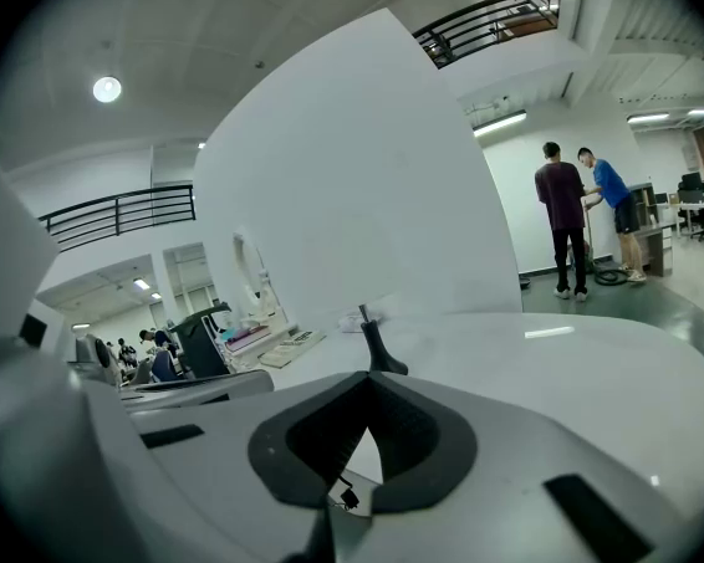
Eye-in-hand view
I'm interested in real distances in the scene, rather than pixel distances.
Straight-line distance, the point at (529, 271) to the point at (213, 265): 4.748 m.
The range from the camera to the point at (273, 158) is 0.963 m.
The range from the camera to the point at (284, 272) is 1.185 m.
The point at (213, 265) sits 2.446 m from the camera.
The point at (462, 214) is at a depth of 0.490 m.
The distance from the camera to the point at (388, 356) is 0.387 m.
The distance between the lens and the point at (529, 271) is 2.189 m.
The camera sees the point at (226, 189) at a depth of 1.510 m.
